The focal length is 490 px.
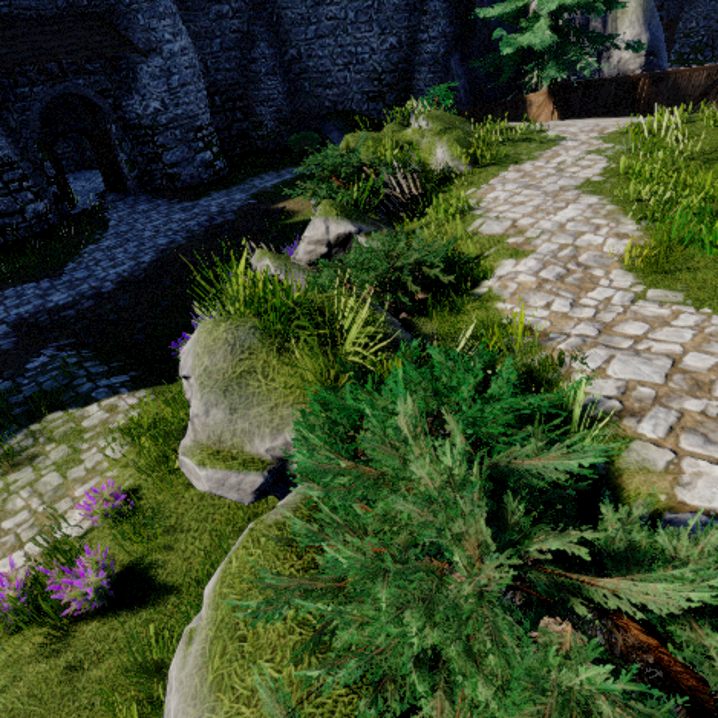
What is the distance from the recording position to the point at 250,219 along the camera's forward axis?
1658 centimetres

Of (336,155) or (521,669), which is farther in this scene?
(336,155)

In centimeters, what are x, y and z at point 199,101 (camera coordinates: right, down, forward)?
(-696, -1112, 2061)

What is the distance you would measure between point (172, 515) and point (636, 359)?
16.3ft

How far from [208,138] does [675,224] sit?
20.1 m

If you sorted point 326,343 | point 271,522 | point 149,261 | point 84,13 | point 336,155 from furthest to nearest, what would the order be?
1. point 84,13
2. point 149,261
3. point 336,155
4. point 326,343
5. point 271,522

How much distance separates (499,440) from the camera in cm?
324

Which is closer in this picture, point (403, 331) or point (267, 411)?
point (267, 411)

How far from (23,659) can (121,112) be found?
20.7m

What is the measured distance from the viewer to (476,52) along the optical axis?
870 inches

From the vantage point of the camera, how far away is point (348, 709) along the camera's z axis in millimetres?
2276

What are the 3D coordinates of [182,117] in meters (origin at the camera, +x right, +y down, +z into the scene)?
(-7.55, -10.27, 20.16)

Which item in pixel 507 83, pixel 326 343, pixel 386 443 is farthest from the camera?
pixel 507 83

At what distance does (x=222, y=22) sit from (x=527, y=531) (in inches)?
1079

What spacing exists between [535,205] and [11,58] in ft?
57.8

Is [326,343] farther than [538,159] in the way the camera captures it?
No

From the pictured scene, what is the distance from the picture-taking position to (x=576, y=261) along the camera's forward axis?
6500 millimetres

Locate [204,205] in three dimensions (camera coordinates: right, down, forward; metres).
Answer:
(-5.92, -5.79, 18.04)

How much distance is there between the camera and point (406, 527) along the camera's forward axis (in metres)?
2.22

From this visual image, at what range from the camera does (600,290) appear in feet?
19.2

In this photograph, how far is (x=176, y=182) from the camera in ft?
68.1

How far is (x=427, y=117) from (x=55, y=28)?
45.1 feet

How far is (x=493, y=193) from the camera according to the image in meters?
9.05
